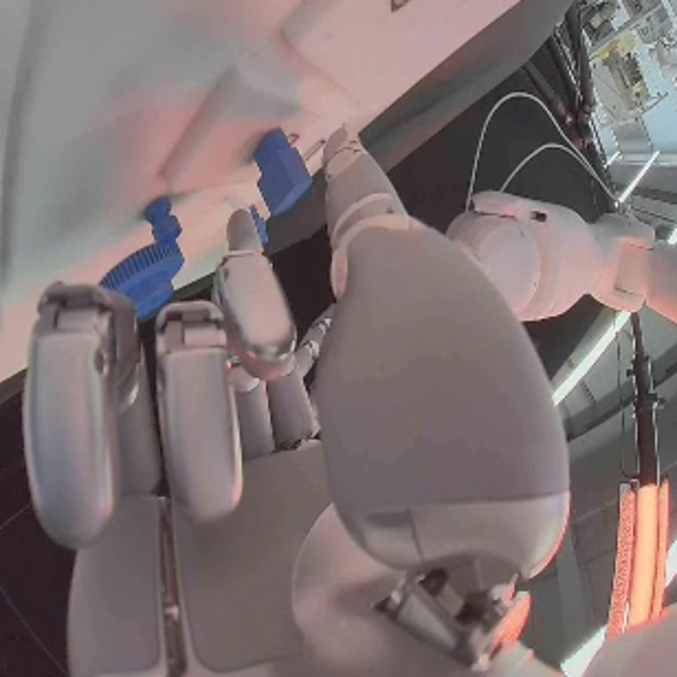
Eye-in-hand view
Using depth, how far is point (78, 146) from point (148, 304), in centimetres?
About 12.1 centimetres.

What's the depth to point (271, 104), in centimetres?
It's about 9.9 centimetres away.

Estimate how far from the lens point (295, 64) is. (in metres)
About 0.091 metres.

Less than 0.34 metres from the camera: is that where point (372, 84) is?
yes

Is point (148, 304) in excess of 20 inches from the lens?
no

